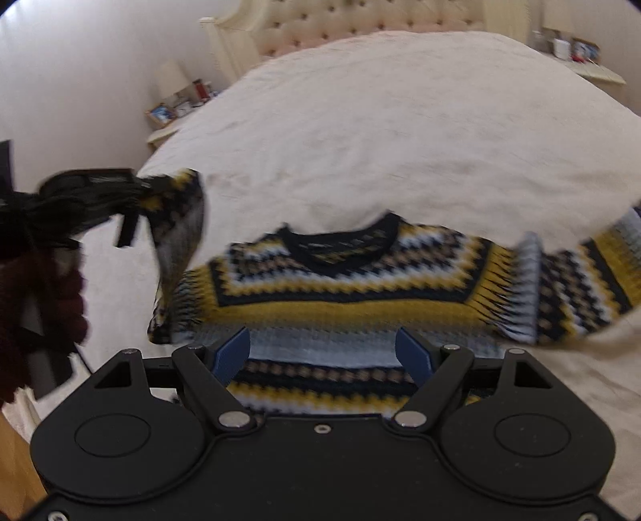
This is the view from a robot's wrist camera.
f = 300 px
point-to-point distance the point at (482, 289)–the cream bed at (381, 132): 45 cm
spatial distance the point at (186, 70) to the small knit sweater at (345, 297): 195 cm
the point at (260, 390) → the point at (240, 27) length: 178 cm
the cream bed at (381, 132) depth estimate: 62 cm
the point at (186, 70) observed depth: 149 cm
